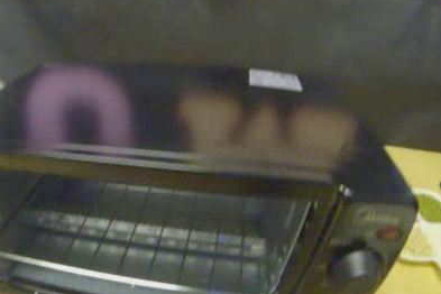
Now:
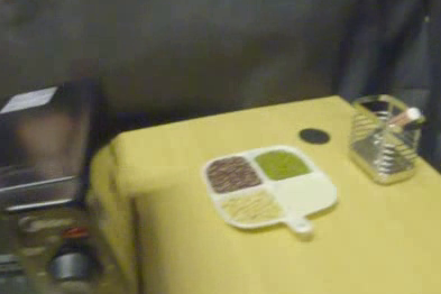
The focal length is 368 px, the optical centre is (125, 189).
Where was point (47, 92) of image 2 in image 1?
[290, 78]
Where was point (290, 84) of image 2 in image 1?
[436, 135]
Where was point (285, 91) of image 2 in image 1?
[430, 140]
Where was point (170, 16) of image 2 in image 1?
[360, 37]
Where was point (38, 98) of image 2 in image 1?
[286, 81]
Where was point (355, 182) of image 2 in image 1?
out of view
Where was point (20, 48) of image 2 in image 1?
[208, 23]
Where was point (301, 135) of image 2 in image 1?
out of view
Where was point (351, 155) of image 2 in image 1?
out of view
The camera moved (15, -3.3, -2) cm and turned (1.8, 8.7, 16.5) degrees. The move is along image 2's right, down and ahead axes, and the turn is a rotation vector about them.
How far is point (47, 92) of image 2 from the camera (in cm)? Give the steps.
Same point in image 1: (290, 78)
Lens distortion: too large to triangulate
Depth by eye ≈ 36.1 cm
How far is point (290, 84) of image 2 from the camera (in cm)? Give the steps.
Same point in image 1: (436, 135)
Lens distortion: too large to triangulate
Depth by eye ≈ 63.7 cm
